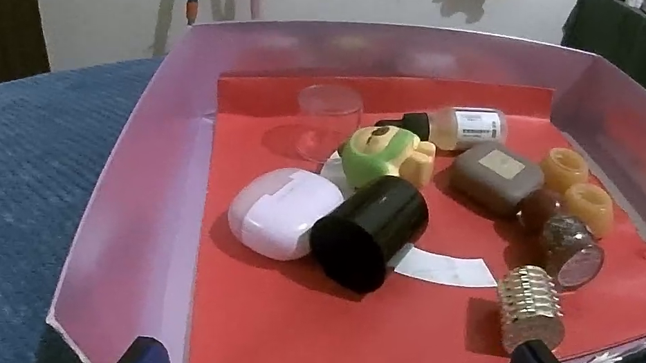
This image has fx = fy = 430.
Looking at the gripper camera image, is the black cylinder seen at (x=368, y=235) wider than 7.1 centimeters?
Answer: No
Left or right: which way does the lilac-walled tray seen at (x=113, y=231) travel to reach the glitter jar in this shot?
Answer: Right
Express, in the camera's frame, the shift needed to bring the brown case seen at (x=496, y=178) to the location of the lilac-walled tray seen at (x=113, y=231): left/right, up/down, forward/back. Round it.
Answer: 16 centimeters to the left, 3 centimeters down, 10 centimeters back
